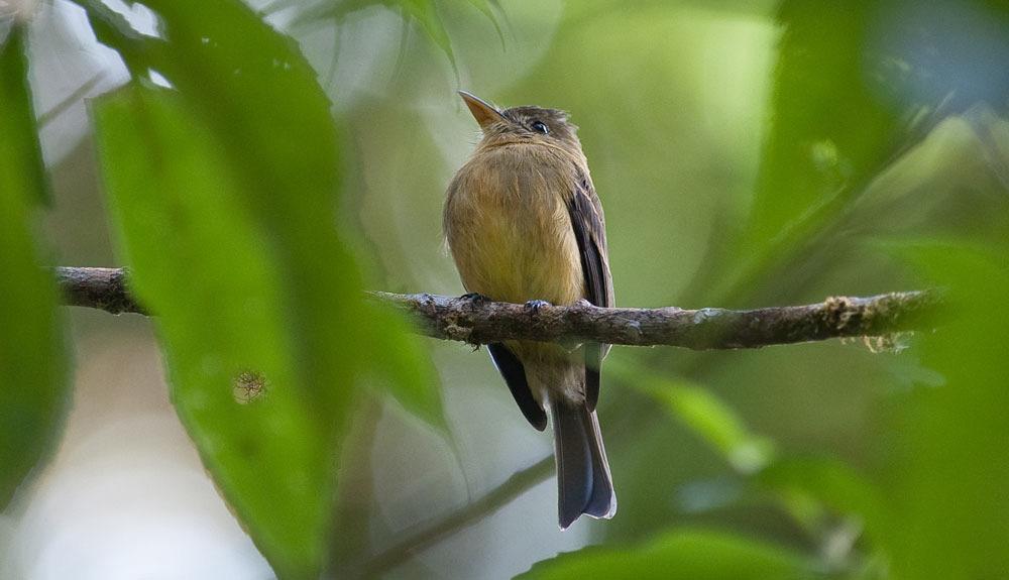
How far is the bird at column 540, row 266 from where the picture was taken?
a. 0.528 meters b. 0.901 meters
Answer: a.
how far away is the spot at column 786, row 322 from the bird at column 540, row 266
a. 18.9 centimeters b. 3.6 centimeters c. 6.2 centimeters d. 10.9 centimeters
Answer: a.
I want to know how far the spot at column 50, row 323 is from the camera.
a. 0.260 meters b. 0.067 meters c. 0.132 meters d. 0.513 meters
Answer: a.
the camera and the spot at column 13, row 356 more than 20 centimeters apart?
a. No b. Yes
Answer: b.
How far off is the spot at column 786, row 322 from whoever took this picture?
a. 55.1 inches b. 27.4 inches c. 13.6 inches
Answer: c.
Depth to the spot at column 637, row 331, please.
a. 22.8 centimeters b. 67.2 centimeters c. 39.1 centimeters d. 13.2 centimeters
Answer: c.
